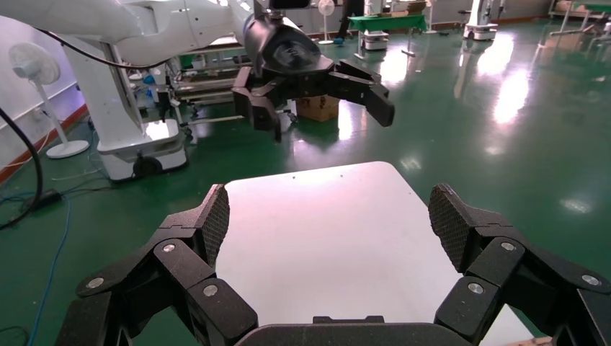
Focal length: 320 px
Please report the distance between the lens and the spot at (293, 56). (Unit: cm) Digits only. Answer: 31.2
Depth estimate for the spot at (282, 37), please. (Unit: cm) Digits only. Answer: 31.6
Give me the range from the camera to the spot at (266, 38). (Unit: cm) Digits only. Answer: 31.9
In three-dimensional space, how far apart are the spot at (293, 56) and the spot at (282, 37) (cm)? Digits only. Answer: 2.5
